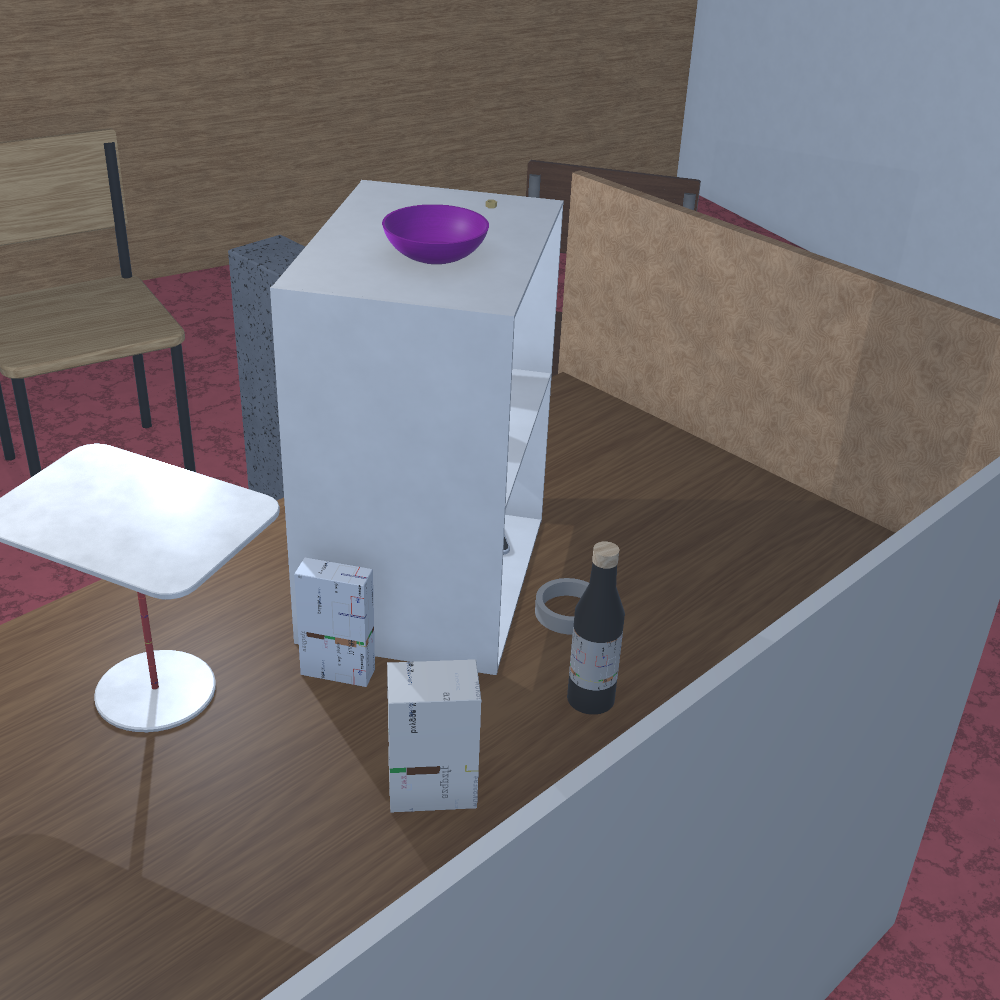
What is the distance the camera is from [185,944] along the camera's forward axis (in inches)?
49.71

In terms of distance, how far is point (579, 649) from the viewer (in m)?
1.52

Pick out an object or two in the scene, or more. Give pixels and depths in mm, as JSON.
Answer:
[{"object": "box", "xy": [433, 735], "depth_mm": 1358}, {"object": "bowl", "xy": [435, 230], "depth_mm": 1499}]

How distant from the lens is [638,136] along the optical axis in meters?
5.27

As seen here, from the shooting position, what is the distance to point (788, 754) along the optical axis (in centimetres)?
148.3

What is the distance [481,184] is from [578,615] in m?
3.75

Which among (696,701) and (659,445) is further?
(659,445)

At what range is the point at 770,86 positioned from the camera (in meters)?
4.86

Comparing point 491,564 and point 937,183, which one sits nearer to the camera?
point 491,564

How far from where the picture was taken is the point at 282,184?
4.54m

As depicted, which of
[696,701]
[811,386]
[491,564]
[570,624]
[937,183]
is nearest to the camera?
[696,701]

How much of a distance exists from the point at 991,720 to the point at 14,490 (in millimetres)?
2113

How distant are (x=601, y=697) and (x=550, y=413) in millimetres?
751

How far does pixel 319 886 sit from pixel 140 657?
438mm

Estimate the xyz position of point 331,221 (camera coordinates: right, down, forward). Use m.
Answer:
(-0.206, -0.341, 1.545)

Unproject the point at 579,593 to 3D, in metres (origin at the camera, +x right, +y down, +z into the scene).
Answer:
(0.111, 0.130, 1.754)

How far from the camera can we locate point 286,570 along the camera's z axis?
178.5 centimetres

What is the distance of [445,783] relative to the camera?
1400mm
